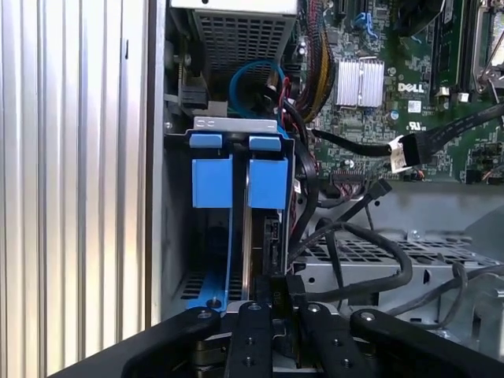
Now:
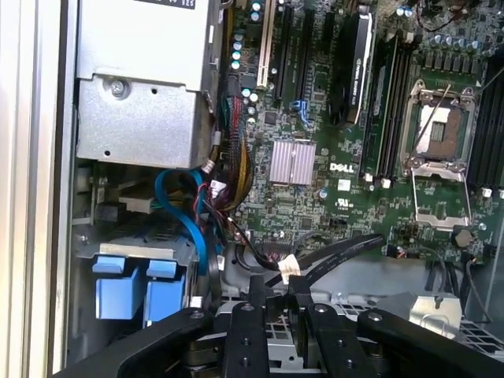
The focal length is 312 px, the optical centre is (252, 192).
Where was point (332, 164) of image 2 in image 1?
[400, 85]
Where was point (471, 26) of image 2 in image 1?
out of view
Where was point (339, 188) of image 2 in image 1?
[410, 110]
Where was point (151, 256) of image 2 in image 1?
[252, 129]
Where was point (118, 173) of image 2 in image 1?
[199, 59]
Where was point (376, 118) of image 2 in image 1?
[448, 25]
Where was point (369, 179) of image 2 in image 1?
[446, 92]
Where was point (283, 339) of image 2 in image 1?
[376, 262]
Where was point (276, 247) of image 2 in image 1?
[347, 178]
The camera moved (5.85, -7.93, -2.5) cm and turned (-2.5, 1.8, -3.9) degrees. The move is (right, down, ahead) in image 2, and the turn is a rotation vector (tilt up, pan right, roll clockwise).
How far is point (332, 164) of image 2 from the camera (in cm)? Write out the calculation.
Match in image 1: (400, 85)
Lens distortion: small
Without the rotation = (400, 85) rotated by (2.5, -1.8, 3.9) degrees = (398, 81)
Parallax in y = 81 - 164 = -83 px
Pixels from centre = 81 - 192 = -111 px
Depth = (focal length × move down - pixels from centre × move ahead) / parallax = (312 × (-7.93) - (-111) × (-2.5)) / (-83) = (-2474.16 - 277.5) / (-83) = -2751.66 / (-83) = 33.2 cm
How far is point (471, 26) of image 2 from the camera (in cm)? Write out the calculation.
Match in image 1: out of view, so can't triangulate
Depth by eye ≈ 31.9 cm
